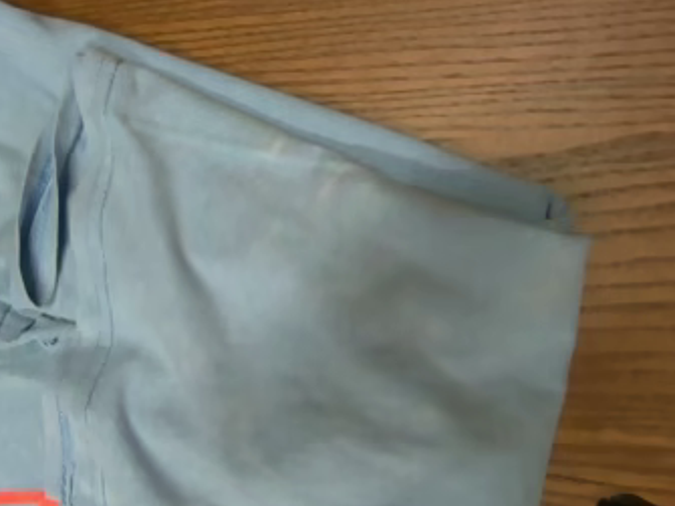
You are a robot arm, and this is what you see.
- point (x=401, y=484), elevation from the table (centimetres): 0.0
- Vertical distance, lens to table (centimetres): 28.3
